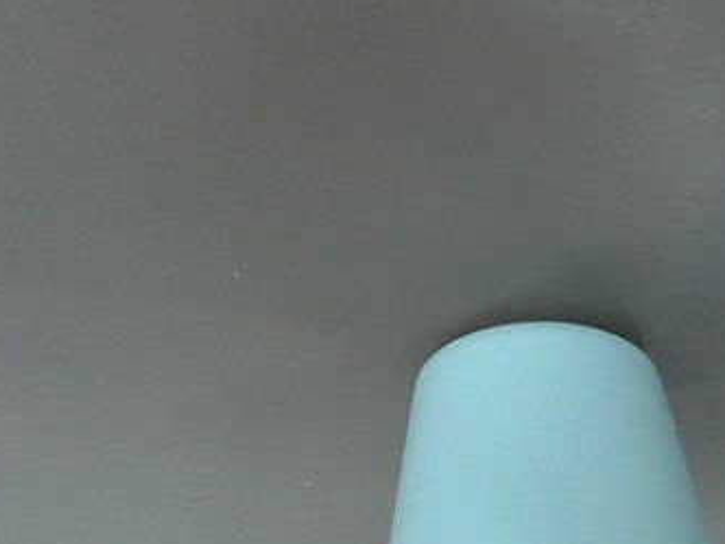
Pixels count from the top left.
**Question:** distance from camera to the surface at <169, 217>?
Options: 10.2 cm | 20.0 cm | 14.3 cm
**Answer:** 20.0 cm

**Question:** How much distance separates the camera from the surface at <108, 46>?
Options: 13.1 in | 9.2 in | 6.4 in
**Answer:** 6.4 in

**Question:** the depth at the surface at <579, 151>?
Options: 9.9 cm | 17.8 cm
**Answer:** 17.8 cm

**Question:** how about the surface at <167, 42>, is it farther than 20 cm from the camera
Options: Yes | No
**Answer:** No

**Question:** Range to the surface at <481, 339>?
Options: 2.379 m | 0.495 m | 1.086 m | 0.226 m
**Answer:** 0.226 m

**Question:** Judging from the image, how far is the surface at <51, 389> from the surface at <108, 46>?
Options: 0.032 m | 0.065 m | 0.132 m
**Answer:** 0.132 m

